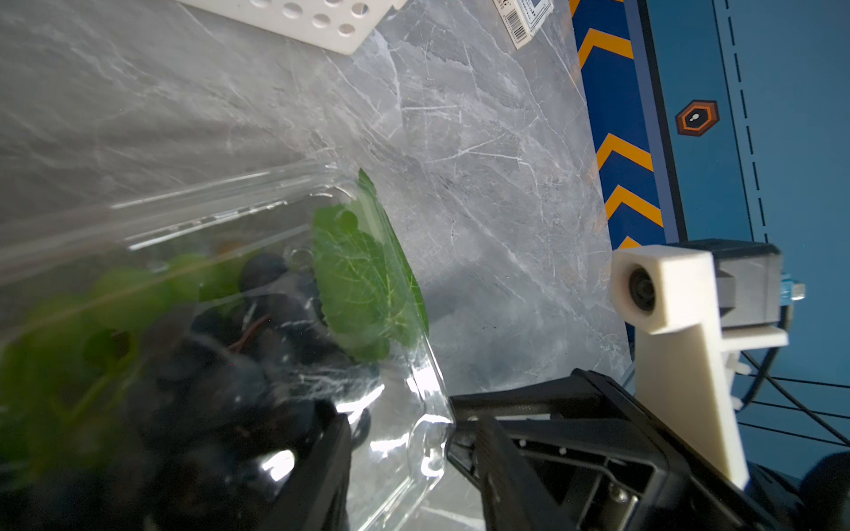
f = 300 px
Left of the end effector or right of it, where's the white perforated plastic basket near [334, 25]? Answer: Left for the white perforated plastic basket.
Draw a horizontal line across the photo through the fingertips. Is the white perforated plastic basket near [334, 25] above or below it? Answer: In the photo, the white perforated plastic basket near [334, 25] is above the fingertips.
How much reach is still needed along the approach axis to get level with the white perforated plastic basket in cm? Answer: Close to 13.3 cm.
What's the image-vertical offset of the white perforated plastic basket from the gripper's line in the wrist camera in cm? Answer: 12.2 cm up relative to the gripper axis.
